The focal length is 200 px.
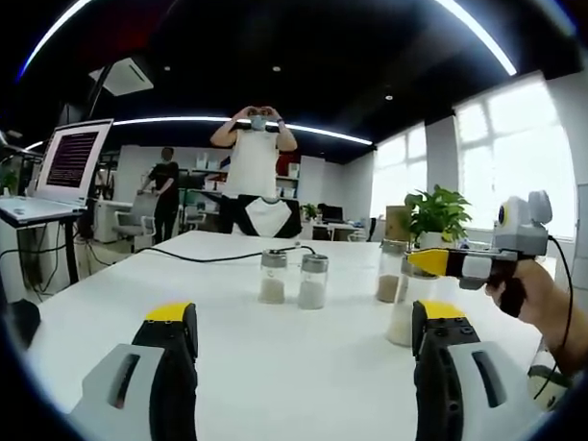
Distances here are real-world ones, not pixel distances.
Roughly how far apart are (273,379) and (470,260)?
222mm

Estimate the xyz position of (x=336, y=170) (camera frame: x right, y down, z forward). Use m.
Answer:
(1.159, -1.365, 5.315)

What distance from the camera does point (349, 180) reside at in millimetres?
5365

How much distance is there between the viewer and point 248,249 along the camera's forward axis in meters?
0.77

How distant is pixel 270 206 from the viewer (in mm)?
1420

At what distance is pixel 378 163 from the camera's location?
4095 mm

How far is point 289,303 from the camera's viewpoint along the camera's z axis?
1.108 feet

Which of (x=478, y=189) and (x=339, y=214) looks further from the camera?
(x=339, y=214)

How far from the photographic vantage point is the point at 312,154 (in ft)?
16.97

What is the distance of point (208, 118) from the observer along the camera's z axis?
11.124 ft

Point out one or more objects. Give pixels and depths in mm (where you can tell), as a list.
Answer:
- potted plant (434,218): 765 mm
- gripped bottle (404,314): 193 mm
- laptop (64,165)

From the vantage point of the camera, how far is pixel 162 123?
366.7cm

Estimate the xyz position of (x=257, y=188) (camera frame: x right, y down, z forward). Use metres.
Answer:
(-0.273, -0.238, 1.497)

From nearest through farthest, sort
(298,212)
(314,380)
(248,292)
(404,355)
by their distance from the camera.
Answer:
(314,380) → (404,355) → (248,292) → (298,212)

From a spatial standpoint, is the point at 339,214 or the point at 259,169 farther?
the point at 339,214

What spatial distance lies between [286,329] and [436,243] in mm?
858

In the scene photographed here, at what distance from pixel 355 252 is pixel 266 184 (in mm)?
901

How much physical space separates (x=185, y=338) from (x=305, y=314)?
0.26 meters
